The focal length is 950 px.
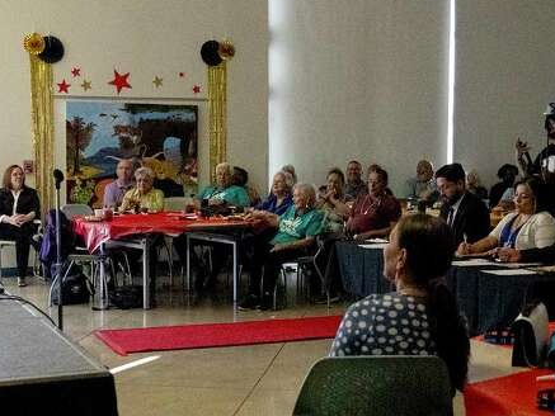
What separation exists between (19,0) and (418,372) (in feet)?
30.8

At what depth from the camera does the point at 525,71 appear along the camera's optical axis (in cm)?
1293

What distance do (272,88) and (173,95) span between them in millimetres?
1323

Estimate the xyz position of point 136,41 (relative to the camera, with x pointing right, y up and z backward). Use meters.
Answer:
(-1.65, 1.96, -11.29)

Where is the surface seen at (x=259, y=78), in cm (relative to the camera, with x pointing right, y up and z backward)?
(-22, 159, -1174)

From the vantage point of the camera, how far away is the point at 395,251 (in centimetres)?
304

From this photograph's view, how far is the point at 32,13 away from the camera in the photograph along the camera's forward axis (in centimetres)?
1094

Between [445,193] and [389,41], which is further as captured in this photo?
[389,41]

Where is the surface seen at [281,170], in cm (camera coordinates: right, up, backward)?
(5, 43, -1101)

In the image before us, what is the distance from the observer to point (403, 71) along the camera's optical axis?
40.8ft

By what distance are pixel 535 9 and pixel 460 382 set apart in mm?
10948

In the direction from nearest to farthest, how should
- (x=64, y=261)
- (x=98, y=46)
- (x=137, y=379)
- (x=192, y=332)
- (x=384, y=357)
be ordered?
(x=384, y=357) < (x=137, y=379) < (x=192, y=332) < (x=64, y=261) < (x=98, y=46)

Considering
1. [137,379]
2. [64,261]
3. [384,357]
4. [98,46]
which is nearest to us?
[384,357]

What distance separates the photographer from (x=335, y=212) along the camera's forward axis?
32.4 ft

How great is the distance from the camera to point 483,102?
12697 mm

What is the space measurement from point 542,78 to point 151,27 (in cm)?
539

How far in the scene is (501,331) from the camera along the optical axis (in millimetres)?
5887

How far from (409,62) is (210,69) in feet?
8.85

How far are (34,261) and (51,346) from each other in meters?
7.56

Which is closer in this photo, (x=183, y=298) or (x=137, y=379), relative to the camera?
(x=137, y=379)

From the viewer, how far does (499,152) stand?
12.7 m

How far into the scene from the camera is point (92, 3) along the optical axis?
1115 cm

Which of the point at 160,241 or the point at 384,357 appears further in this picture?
the point at 160,241
